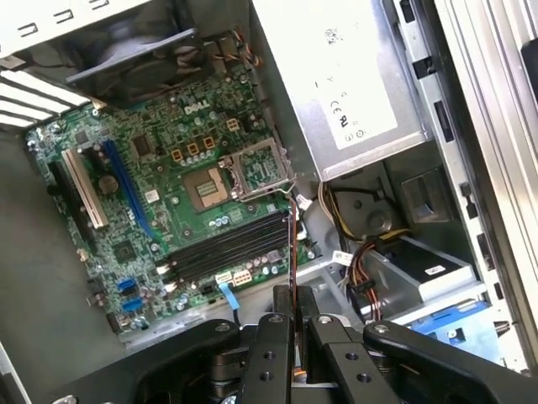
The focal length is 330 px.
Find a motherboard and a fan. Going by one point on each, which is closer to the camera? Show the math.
Motherboard: at (169, 187), depth ~ 36.0 cm
Fan: at (135, 55), depth ~ 20.9 cm
Comparison: 20.9 < 36.0
Closer to the camera: fan
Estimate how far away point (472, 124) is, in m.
0.206
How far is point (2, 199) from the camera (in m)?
0.296
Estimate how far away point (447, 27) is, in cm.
20.1
